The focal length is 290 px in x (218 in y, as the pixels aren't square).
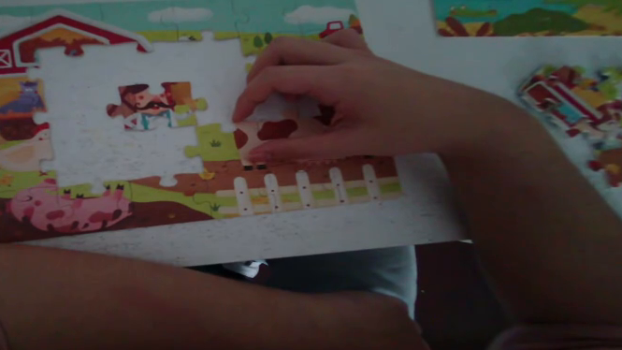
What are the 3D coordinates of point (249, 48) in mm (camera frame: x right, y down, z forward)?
(-45, -132, 227)

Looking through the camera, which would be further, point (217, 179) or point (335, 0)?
point (335, 0)

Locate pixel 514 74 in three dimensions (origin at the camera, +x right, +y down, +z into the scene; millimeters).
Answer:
(156, -112, 329)

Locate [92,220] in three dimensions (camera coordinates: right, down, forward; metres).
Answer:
(-0.145, 0.044, 0.165)

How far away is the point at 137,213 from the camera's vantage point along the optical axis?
7.11 inches

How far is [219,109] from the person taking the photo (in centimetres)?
21.4

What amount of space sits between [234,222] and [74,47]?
0.21m

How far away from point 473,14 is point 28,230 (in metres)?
0.42

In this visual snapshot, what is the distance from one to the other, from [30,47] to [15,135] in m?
0.09

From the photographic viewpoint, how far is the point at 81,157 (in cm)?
16.5

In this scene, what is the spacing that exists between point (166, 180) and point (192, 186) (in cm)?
2.1

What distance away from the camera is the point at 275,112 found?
234 mm

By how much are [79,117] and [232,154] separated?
12.1 cm

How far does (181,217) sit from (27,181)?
0.12 metres

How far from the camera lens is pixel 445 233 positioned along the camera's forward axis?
0.971 feet

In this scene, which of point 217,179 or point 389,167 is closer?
point 217,179

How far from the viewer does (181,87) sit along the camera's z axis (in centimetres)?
19.9

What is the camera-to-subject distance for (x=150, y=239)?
18.5cm

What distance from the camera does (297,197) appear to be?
237mm

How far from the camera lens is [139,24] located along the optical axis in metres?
0.19

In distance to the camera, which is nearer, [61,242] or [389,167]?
[61,242]
